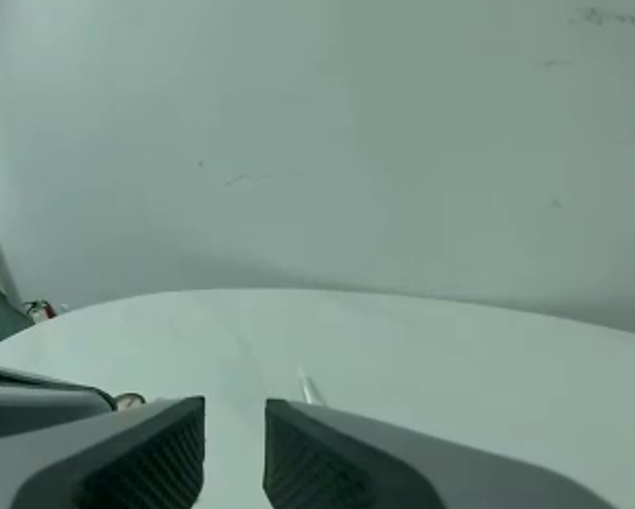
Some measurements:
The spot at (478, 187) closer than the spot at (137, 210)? yes
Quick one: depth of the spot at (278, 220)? 48.4 centimeters
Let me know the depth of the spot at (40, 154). 80.9 centimeters
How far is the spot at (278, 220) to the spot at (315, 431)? 41.6 centimeters
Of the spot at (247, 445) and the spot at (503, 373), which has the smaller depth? the spot at (247, 445)
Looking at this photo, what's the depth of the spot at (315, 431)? 8.6 centimeters
